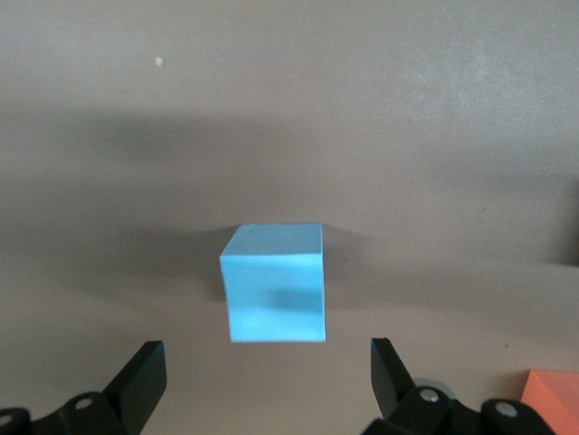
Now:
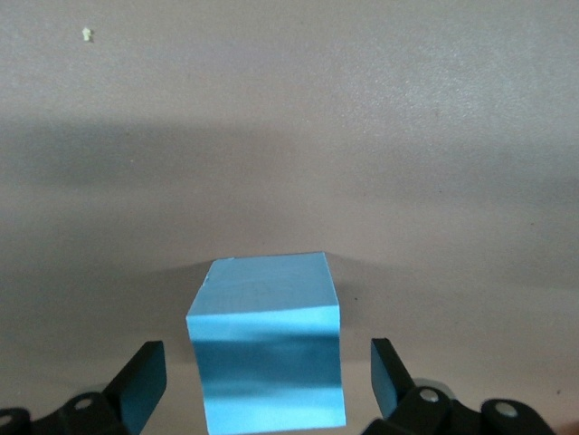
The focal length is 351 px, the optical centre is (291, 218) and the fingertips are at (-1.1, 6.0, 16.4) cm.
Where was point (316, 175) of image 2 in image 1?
[317, 165]
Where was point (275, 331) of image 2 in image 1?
[278, 268]
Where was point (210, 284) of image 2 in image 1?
[236, 239]
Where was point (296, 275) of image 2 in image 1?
[297, 236]
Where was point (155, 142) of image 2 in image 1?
[201, 137]
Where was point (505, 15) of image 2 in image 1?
[461, 50]
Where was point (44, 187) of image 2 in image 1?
[123, 167]
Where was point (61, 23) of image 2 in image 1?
[141, 53]
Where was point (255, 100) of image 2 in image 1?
[274, 109]
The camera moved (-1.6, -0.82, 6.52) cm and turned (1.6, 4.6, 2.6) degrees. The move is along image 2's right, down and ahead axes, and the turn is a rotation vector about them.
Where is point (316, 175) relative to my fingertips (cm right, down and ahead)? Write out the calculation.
Same point in image 1: (317, 165)
Lens distortion: small
Without the rotation = (317, 165) rotated by (-1.6, -4.6, -2.6) degrees = (287, 175)
Parallax in x = 287 − 316 = -29 px
Pixels from centre = 287 − 291 = -4 px
Depth = (focal length × move right − pixels from centre × move ahead) / parallax = (351 × (-1.6) − (-4) × 6.52) / (-29) = (-561.6 − (-26.08)) / (-29) = -535.52 / (-29) = 18.5 cm
Right of the camera = (x − centre x) × depth / focal length = (316 − 291) × 18.5 / 351 = 1.3 cm
Down from the camera = (y − centre y) × depth / focal length = (175 − 218) × 18.5 / 351 = -2.3 cm
Offset = (right, down, depth) − fingertips = (1.3, -2.3, 18.5) − (-1.1, 6.0, 16.4) = (2.4, -8.3, 2.1) cm
Is that point where the fingertips would close? no
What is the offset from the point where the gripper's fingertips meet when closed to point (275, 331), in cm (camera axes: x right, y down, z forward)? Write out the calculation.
Same point in image 1: (278, 268)
Lens distortion: small
Without the rotation = (278, 268) rotated by (-1.6, -4.6, -2.6) degrees = (252, 280)
Parallax in y = 280 − 331 = -51 px
Pixels from centre = 280 − 218 = 62 px
Depth = (focal length × move down − pixels from centre × move ahead) / parallax = (351 × (-0.82) − 62 × 6.52) / (-51) = (-287.82 − 404.24) / (-51) = -692.06 / (-51) = 13.6 cm
Right of the camera = (x − centre x) × depth / focal length = (275 − 291) × 13.6 / 351 = -0.6 cm
Down from the camera = (y − centre y) × depth / focal length = (331 − 218) × 13.6 / 351 = 4.4 cm
Offset = (right, down, depth) − fingertips = (-0.6, 4.4, 13.6) − (-1.1, 6.0, 16.4) = (0.5, -1.6, -2.8) cm
Is that point where the fingertips would close? no
